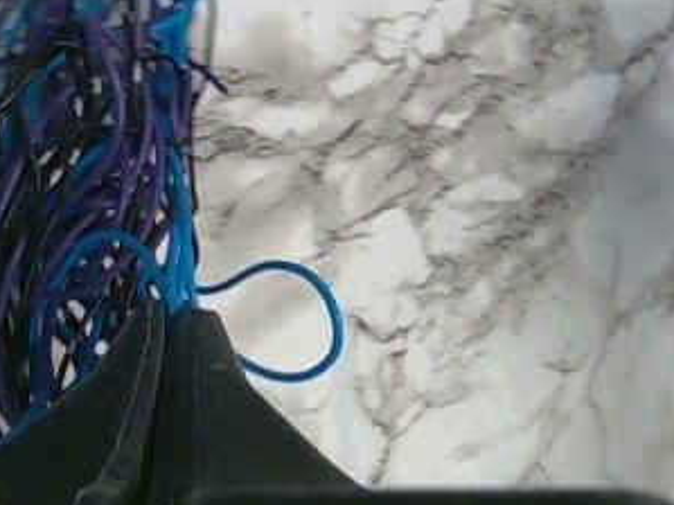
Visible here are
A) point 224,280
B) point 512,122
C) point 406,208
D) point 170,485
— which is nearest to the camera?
point 170,485

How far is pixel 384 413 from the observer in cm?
28.8

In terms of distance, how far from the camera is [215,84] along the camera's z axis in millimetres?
226

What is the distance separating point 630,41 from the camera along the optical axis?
386 millimetres

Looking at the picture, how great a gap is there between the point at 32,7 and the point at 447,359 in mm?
190

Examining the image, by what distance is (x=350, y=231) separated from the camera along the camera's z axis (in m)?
0.271

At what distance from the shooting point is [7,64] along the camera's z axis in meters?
0.172

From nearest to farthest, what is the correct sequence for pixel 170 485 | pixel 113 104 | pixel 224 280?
pixel 170 485, pixel 113 104, pixel 224 280

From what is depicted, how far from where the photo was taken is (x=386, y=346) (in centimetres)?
28.6

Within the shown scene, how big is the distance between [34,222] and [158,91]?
0.038 meters

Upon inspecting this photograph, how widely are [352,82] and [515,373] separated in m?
0.135

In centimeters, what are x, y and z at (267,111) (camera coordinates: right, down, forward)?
(-2.0, -3.9, 24.3)

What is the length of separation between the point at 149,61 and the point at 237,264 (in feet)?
0.248

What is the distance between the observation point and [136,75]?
0.171 metres

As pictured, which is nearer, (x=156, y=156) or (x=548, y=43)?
(x=156, y=156)

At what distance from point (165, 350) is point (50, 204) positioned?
0.212ft

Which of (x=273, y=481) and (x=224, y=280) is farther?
(x=224, y=280)

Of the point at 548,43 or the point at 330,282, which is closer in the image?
the point at 330,282

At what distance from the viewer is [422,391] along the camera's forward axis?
301mm

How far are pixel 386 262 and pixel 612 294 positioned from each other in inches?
5.73

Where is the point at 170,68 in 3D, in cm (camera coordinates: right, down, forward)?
(-3.5, -3.9, 18.3)

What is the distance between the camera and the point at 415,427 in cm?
30.0

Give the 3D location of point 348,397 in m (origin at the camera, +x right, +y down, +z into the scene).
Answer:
(0.003, 0.044, 0.275)
